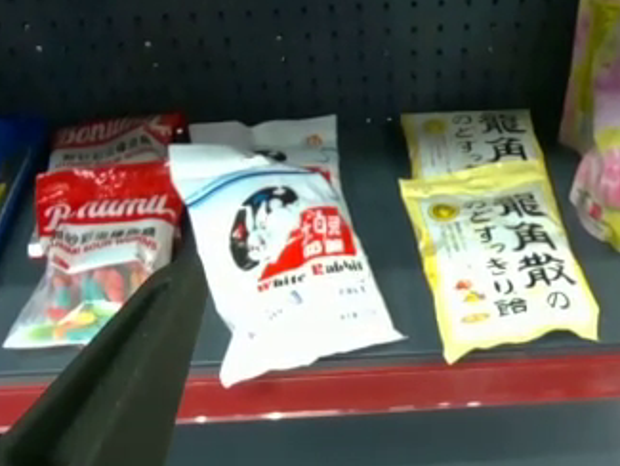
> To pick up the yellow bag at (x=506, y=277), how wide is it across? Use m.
approximately 0.118 m
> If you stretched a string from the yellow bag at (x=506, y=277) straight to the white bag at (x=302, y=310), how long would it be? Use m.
approximately 0.160 m
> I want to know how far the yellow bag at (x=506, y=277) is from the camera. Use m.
approximately 0.487 m
